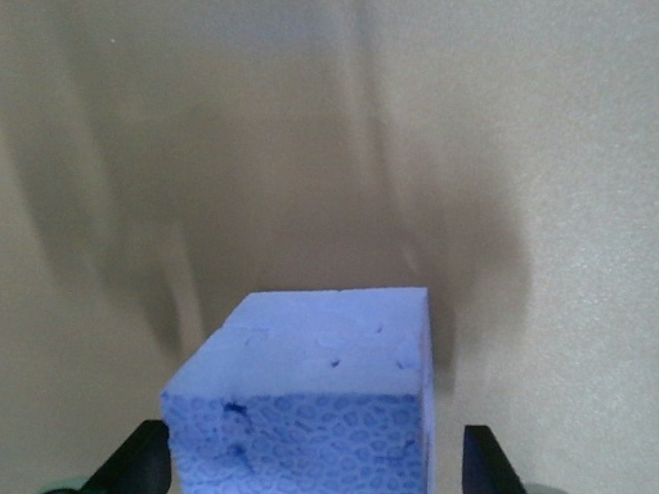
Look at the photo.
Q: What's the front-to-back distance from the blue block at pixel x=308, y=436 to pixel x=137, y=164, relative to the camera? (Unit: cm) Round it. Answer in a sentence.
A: Along the viewing axis, pixel x=137, y=164 lies beyond the blue block at pixel x=308, y=436 by 5 cm.
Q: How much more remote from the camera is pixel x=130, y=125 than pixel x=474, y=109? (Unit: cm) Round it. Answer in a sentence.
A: Compared with pixel x=474, y=109, pixel x=130, y=125 is farther from the lens by 2 cm.
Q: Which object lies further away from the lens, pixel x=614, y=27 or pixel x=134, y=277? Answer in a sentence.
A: In terms of distance to the camera, between pixel x=614, y=27 and pixel x=134, y=277 the larger belongs to pixel x=134, y=277.
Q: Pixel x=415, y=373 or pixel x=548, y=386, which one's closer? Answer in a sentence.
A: Weighing pixel x=548, y=386 against pixel x=415, y=373 for camera distance, the nearer is pixel x=415, y=373.
